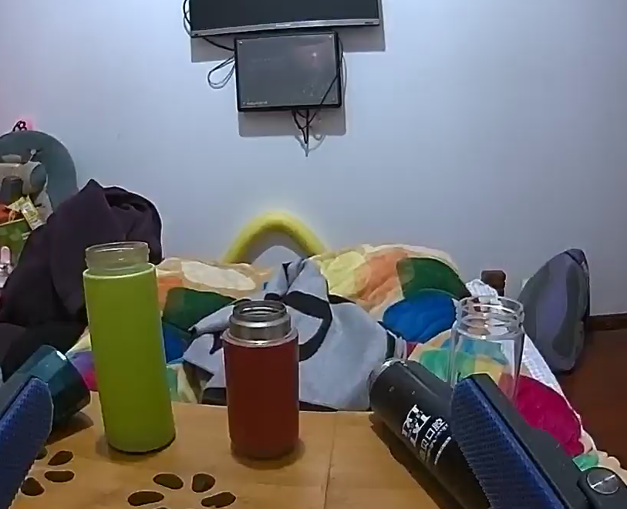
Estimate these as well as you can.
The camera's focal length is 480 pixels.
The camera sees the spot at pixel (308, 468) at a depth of 0.37 m.
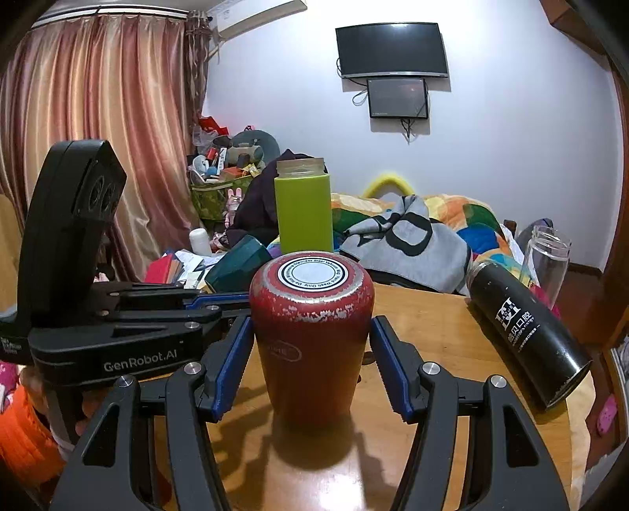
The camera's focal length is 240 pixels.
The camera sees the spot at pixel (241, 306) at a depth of 0.14 m.
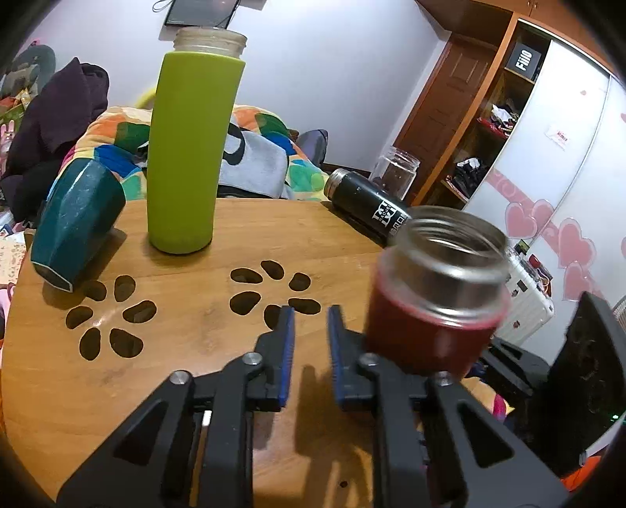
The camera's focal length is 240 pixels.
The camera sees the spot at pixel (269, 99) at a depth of 1.49 m.
